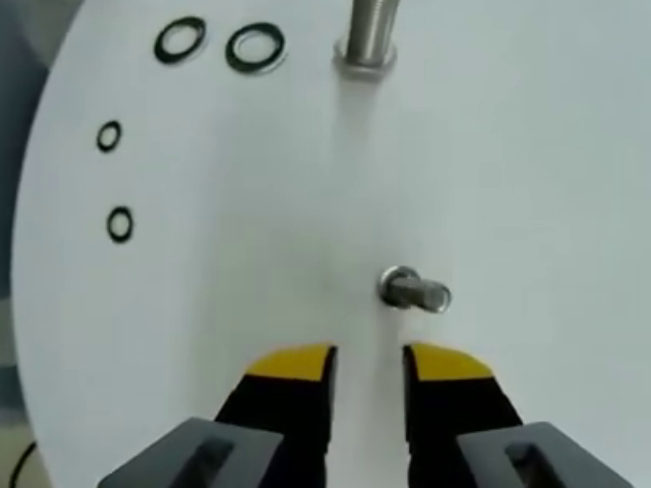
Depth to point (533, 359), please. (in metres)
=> 0.150 metres or so.
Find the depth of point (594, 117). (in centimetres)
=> 16.0 centimetres, roughly.
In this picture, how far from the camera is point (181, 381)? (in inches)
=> Looks like 5.9 inches.
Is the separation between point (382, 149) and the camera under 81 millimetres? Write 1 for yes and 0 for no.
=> 0
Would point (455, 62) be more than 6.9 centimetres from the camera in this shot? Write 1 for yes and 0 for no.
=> 1
